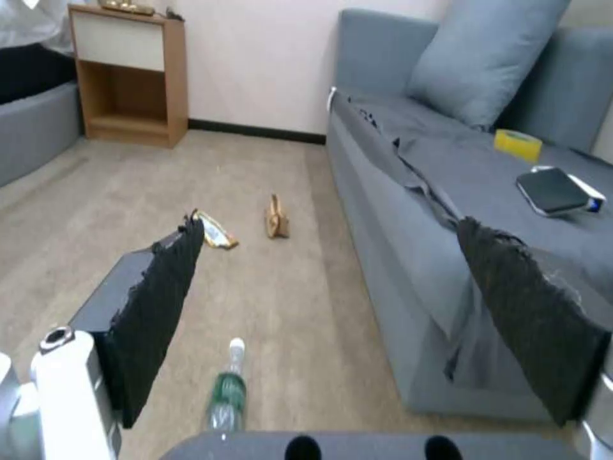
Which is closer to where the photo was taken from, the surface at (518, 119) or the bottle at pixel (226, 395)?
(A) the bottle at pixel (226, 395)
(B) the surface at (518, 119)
A
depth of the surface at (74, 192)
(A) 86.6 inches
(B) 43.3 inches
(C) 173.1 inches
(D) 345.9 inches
B
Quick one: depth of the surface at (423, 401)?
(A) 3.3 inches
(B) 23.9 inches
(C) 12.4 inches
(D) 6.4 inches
B
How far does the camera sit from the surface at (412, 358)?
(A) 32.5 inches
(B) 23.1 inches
B
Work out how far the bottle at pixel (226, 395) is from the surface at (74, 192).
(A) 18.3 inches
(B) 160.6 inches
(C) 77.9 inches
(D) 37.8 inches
D
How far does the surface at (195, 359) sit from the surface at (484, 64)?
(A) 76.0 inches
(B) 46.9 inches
B
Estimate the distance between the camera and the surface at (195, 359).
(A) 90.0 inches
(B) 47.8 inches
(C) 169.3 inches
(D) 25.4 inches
D
